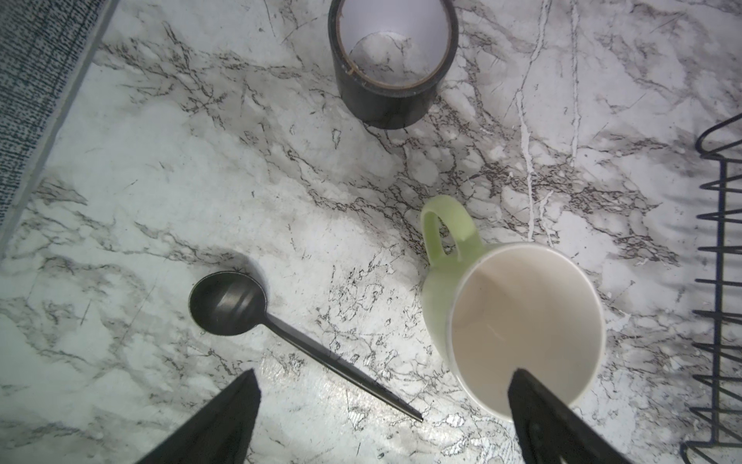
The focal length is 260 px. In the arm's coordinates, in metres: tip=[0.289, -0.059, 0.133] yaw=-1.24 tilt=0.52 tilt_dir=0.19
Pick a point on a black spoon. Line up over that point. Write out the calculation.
Black spoon: at (229, 302)
Spot straight below the gripper: (367, 308)
Error right in the image ≈ -0.105 m
Error up in the image ≈ 0.009 m
Image right, in the arm's axes = (cos(yaw), sin(yaw)) = (cos(-1.24), sin(-1.24)) = (0.325, -0.946)
Image up, in the arm's axes = (-sin(yaw), cos(yaw)) = (0.946, 0.325)
Move = error right × image right + error up × image up = -0.105 × (0.325, -0.946) + 0.009 × (0.946, 0.325) = (-0.026, 0.102) m
Target = tip + move = (0.289, -0.059) + (-0.026, 0.102) = (0.263, 0.043) m
Distance to move = √((-0.026)² + 0.102²) = 0.105 m
Lined up already (within 0.02 m)? 0.105 ≥ 0.02, so no
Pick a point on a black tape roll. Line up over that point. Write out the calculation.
Black tape roll: at (391, 60)
Spot straight below the gripper: (367, 308)
Error right in the image ≈ 0.021 m
Error up in the image ≈ 0.206 m
Image right, in the arm's axes = (cos(yaw), sin(yaw)) = (cos(-1.24), sin(-1.24)) = (0.325, -0.946)
Image up, in the arm's axes = (-sin(yaw), cos(yaw)) = (0.946, 0.325)
Move = error right × image right + error up × image up = 0.021 × (0.325, -0.946) + 0.206 × (0.946, 0.325) = (0.202, 0.047) m
Target = tip + move = (0.289, -0.059) + (0.202, 0.047) = (0.491, -0.012) m
Distance to move = √(0.202² + 0.047²) = 0.207 m
Lined up already (within 0.02 m)? 0.207 ≥ 0.02, so no
